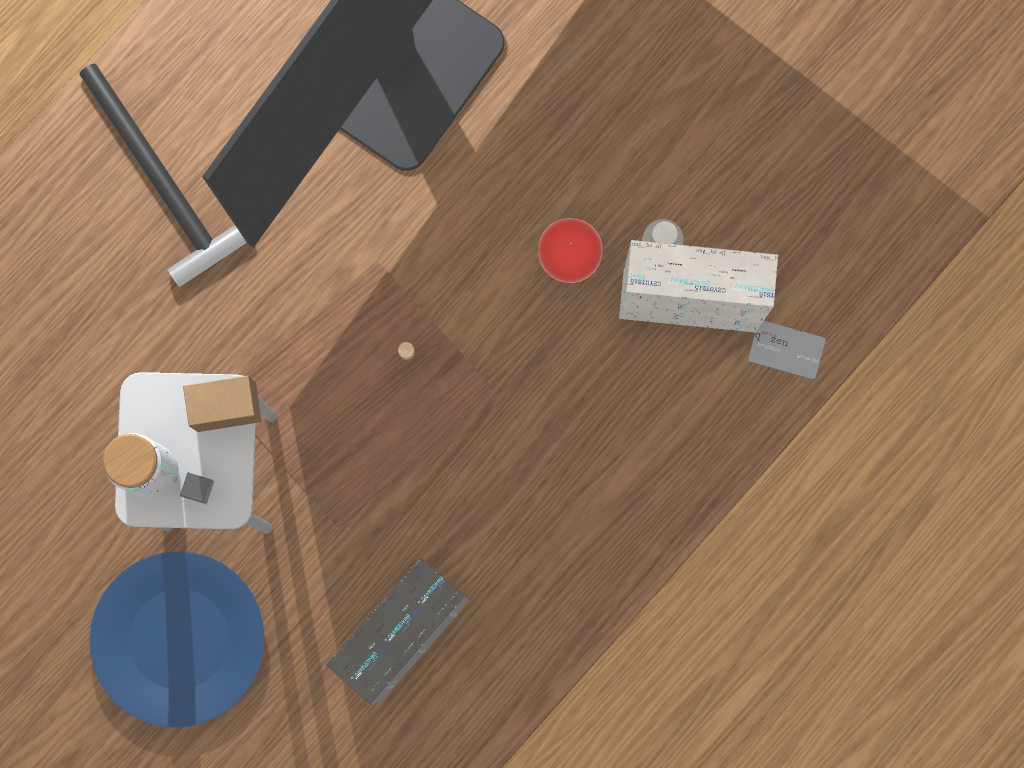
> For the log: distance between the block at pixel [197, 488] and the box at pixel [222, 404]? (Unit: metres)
0.10 m
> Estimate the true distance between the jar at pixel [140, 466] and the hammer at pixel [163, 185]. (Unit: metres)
0.56 m
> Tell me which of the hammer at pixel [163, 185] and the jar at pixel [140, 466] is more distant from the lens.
the hammer
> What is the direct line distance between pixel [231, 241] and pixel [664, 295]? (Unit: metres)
0.56 m
